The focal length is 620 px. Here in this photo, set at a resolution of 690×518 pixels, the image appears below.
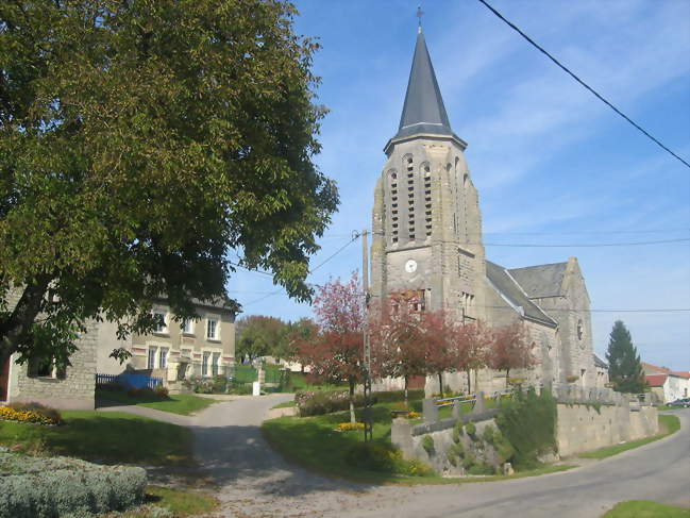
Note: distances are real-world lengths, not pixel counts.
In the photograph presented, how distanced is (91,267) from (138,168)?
5.82 ft

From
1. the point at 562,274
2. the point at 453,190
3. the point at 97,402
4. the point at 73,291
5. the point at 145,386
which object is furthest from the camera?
the point at 562,274

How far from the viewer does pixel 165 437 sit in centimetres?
2136

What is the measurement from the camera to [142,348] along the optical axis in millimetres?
40449

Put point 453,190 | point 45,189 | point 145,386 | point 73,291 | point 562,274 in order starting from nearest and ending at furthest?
point 45,189, point 73,291, point 145,386, point 453,190, point 562,274

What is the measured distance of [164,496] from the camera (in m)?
12.7

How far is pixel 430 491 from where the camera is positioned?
1582 cm

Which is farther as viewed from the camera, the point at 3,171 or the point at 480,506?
the point at 480,506

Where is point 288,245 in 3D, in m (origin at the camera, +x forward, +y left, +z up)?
(13.20, 1.19, 0.29)

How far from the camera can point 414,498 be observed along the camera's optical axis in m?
14.8

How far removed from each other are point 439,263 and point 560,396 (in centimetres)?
1271

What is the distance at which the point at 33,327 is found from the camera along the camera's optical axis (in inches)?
594

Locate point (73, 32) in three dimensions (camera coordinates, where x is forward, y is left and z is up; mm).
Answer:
(11004, 4773, 3987)

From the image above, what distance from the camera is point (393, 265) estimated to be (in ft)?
146

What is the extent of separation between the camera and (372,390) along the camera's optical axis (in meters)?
39.0

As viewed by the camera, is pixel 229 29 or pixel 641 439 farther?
pixel 641 439

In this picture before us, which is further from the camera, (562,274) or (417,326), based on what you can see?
(562,274)

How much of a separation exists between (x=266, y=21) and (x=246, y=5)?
47cm

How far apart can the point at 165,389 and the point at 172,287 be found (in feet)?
69.3

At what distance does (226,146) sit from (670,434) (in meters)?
40.2

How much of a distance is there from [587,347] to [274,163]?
54.0 metres

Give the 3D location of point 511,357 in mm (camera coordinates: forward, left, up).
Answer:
(37491, -10020, -5935)

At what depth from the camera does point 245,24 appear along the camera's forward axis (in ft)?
38.5
